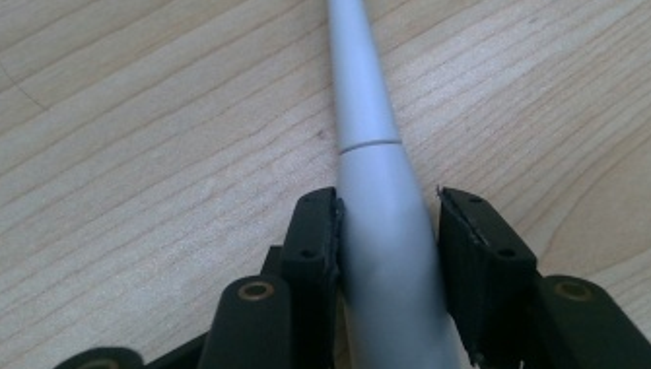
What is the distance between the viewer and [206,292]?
0.362ft

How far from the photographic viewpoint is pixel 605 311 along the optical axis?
0.201ft

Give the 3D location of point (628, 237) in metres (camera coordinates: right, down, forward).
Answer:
(0.083, 0.015, 0.111)

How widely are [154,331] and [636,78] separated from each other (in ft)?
0.493

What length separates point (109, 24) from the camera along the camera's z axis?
12.2 centimetres

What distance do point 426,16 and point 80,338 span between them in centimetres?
12.7

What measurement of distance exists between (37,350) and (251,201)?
6.6 cm

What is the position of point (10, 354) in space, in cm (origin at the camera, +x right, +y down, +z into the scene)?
(-8.0, 4.3, 10.9)

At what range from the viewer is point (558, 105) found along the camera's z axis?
0.117 m

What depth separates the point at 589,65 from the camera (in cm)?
11.8

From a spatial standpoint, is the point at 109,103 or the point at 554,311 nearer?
the point at 554,311

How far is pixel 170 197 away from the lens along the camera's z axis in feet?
0.374

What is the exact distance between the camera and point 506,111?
0.117m

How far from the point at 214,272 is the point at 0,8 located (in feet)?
0.312

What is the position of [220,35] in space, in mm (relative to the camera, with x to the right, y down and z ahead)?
(-29, -41, 121)

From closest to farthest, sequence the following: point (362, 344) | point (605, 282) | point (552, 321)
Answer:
point (552, 321) < point (362, 344) < point (605, 282)

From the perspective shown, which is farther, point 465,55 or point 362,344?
point 465,55

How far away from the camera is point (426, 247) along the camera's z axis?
86 mm

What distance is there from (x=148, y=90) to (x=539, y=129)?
0.109 metres

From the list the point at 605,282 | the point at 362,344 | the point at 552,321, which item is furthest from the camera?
the point at 605,282

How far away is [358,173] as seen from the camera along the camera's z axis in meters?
0.089

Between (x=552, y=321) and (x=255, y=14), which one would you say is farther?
(x=255, y=14)

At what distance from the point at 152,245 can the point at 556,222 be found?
0.109 meters
